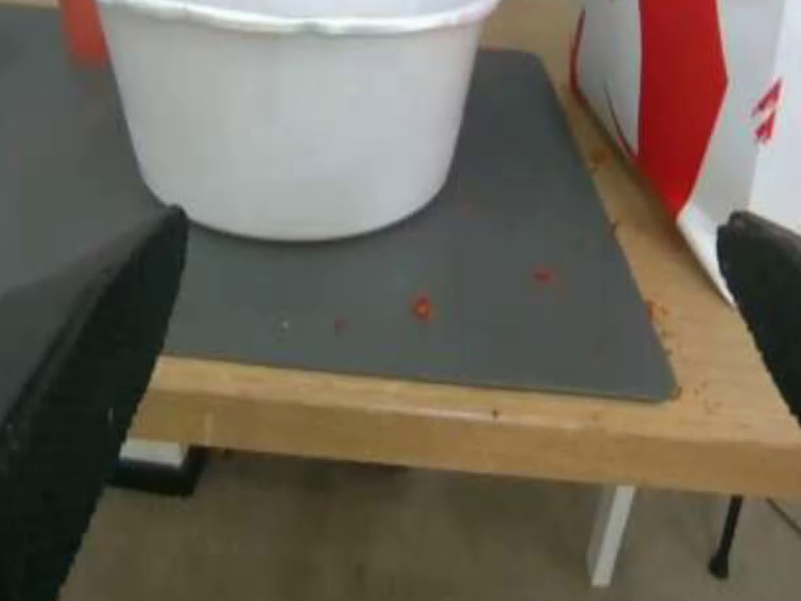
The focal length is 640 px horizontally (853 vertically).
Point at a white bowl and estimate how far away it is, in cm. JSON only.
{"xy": [290, 55], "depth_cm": 27.6}
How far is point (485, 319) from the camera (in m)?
0.293
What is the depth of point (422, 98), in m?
0.313
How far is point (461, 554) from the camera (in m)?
1.250
